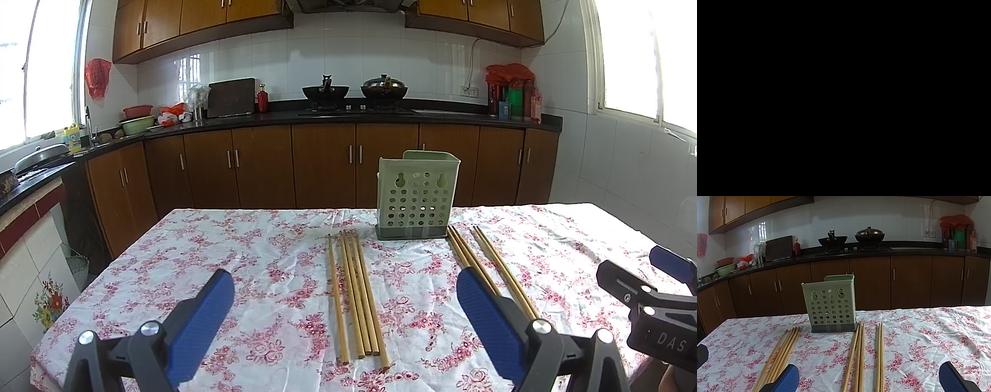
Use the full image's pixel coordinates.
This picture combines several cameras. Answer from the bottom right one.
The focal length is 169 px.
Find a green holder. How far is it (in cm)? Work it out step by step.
Pixel: (830, 307)
Endpoints: (806, 306), (855, 302)
Apparent span = √((855 - 806)² + (306 - 302)²) = 49 px
Actual span ≈ 13.1 cm
Distance = focal length · actual span / apparent span = 169 · 13.1 / 49 = 45.2 cm
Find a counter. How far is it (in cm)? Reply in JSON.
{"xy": [965, 357], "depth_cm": 32.2}
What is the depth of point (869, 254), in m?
1.48
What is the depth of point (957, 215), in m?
1.69
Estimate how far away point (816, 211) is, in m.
1.75
